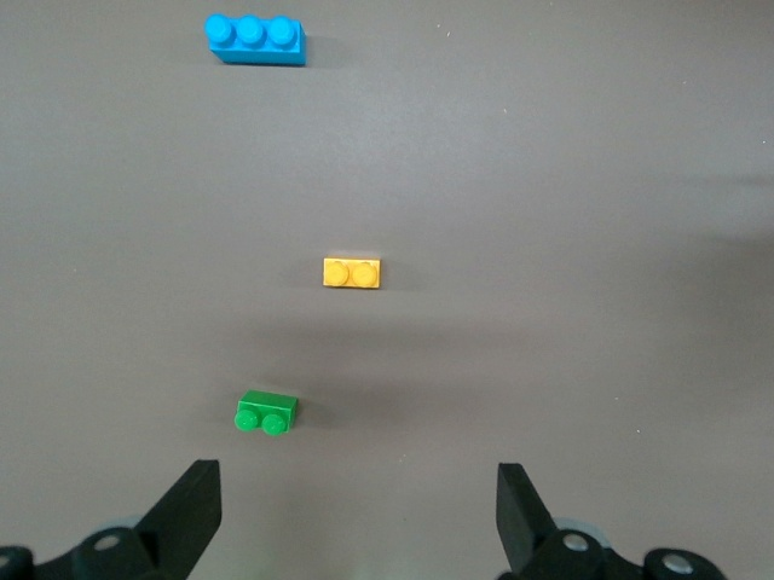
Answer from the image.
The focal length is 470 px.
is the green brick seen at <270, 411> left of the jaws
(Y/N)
Y
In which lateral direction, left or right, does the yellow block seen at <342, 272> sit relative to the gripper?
Left, no doubt.
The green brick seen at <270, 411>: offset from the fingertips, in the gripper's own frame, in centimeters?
It's 13.0 centimeters left, 10.5 centimeters down and 36.9 centimeters forward.
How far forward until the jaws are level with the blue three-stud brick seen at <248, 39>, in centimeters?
31.3 centimeters more.
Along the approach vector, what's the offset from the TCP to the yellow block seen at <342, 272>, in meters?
0.364 meters from the fingertips.
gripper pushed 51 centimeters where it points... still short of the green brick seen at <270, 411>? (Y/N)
N
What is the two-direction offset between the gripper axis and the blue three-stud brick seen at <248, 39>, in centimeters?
Shift 12.8 centimeters left and 28.4 centimeters up.
